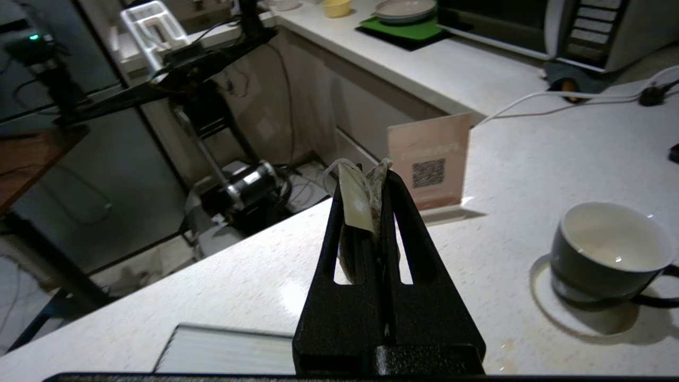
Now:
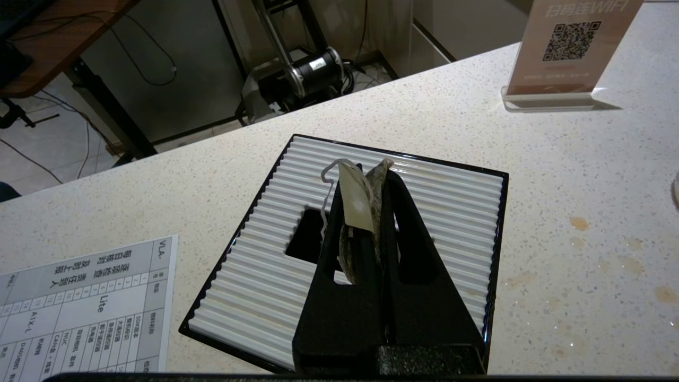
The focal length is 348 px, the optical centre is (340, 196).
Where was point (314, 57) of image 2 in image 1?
[249, 172]
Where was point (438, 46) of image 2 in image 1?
[360, 146]
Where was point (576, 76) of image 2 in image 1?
[444, 195]
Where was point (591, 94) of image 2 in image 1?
[461, 205]
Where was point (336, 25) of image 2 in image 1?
[269, 134]
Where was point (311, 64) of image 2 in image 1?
[245, 179]
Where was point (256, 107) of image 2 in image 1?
[199, 222]
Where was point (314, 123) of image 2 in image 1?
[230, 265]
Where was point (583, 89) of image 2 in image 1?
[454, 202]
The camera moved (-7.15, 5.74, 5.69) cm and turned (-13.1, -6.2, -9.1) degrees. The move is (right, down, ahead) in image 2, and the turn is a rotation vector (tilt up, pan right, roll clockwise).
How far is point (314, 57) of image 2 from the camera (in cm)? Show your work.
Match in image 1: (249, 172)
Lens distortion: small
Without the rotation = (249, 172) rotated by (13.1, 6.2, 9.1) degrees = (296, 79)
Disparity in y = 79 − 57 = 22 px
Pixels from centre = 79 − 196 = -117 px
Depth = (focal length × move down − pixels from centre × move ahead) / disparity = (348 × 5.74 − (-117) × 5.69) / 22 = (1997.52 − (-665.73)) / 22 = 2663.25 / 22 = 121.1 cm
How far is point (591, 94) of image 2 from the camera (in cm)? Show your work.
Match in image 1: (461, 205)
Lens distortion: small
Without the rotation = (461, 205) rotated by (13.1, 6.2, 9.1) degrees = (510, 147)
Disparity in x = 510 − 591 = -81 px
Pixels from centre = 510 − 340 = 170 px
Depth = (focal length × move right − pixels from centre × move ahead) / disparity = (348 × (-7.15) − 170 × 5.69) / (-81) = (-2488.2 − 967.3) / (-81) = -3455.5 / (-81) = 42.7 cm
